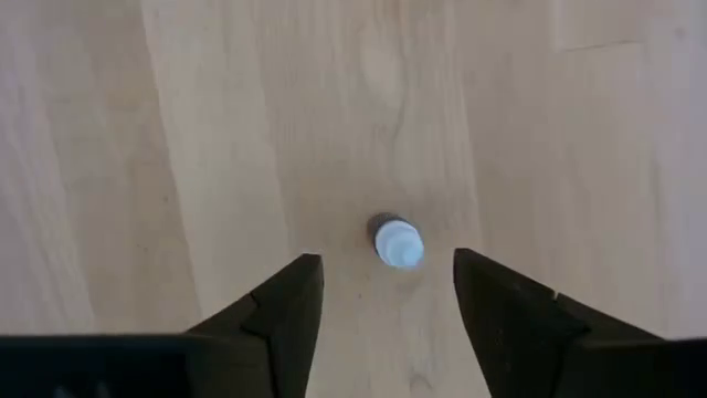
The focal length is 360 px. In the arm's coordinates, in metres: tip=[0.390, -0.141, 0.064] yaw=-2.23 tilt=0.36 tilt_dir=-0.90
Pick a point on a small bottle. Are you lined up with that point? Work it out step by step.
Small bottle: at (393, 233)
Spot straight below the gripper: (379, 250)
Offset right in the picture ≈ 0.005 m
Offset up in the picture ≈ 0.006 m
Picture right, in the arm's axes = (cos(yaw), sin(yaw)) = (cos(-2.23), sin(-2.23)) = (-0.612, -0.790)
Picture up, in the arm's axes = (-sin(yaw), cos(yaw)) = (0.790, -0.612)
Move = offset right × picture right + offset up × picture up = 0.005 × (-0.612, -0.790) + 0.006 × (0.790, -0.612) = (0.002, -0.008) m
New position = tip + move = (0.390, -0.141) + (0.002, -0.008) = (0.392, -0.149) m
Distance to move = √(0.002² + (-0.008)²) = 0.008 m
Lined up (within 0.02 m)? 0.008 < 0.02, so yes
